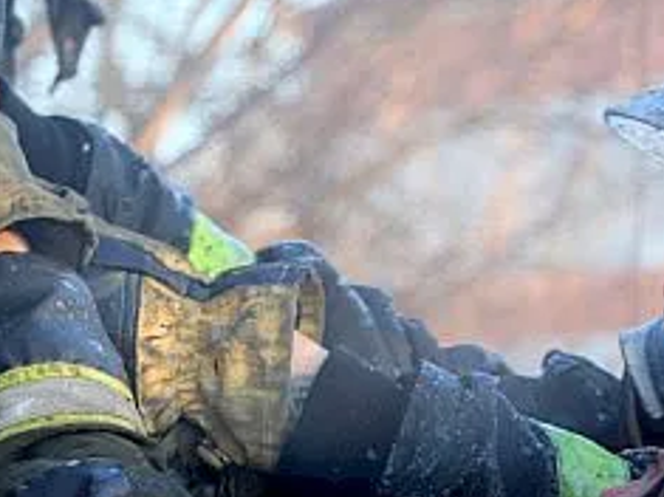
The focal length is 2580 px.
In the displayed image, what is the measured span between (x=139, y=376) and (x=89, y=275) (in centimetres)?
12

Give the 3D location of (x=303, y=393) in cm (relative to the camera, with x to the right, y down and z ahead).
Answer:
(-3, 16, 283)

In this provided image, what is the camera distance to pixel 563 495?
2982mm

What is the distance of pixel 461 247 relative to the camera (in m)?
12.9

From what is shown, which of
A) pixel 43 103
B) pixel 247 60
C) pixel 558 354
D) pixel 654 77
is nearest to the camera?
pixel 558 354

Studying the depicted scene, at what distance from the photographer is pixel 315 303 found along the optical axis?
9.80 ft

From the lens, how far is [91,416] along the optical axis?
249 centimetres

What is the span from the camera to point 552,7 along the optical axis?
13.3 metres

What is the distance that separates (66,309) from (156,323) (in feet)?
0.76

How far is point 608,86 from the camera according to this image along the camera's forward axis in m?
14.0

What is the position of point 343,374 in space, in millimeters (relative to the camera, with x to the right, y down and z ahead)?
(13, 139, 2854)

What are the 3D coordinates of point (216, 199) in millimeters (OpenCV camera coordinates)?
(-444, -189, 9911)

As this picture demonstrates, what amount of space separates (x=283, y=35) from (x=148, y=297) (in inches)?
289

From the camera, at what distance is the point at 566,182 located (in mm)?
14014

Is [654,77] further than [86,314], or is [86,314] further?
[654,77]

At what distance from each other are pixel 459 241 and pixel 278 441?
10170 mm

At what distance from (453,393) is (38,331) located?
60 cm

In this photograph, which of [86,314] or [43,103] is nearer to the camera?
[86,314]

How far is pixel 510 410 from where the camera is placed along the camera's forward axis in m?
2.99

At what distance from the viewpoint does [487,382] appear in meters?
3.17

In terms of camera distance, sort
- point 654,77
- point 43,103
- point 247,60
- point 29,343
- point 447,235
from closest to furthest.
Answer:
point 29,343 → point 43,103 → point 247,60 → point 447,235 → point 654,77

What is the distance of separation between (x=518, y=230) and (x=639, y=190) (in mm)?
1610
